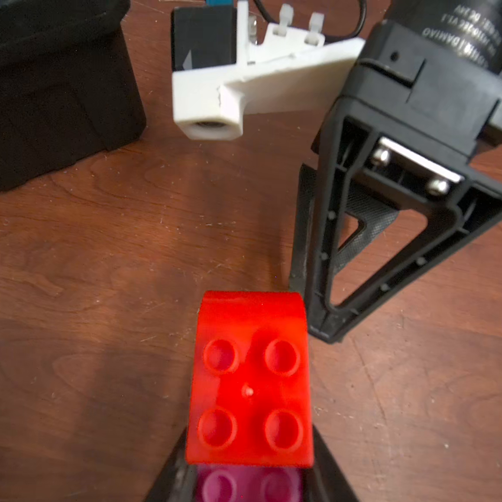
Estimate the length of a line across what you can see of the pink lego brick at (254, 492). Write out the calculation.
True size ~ 2.5 cm
Opposite edges: (196, 492), (301, 492)
Size in the image = 301 - 196 = 105 px
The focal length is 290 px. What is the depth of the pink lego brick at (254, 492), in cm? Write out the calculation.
Depth = focal length * true size / size in the image = 290 * 2.5 / 105 = 6.9 cm
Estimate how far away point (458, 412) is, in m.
0.19
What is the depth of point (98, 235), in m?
0.22
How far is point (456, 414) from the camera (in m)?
0.19
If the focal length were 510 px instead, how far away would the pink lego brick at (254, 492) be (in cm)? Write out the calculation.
Depth = focal length * true size / size in the image = 510 * 2.5 / 105 = 12.1 cm
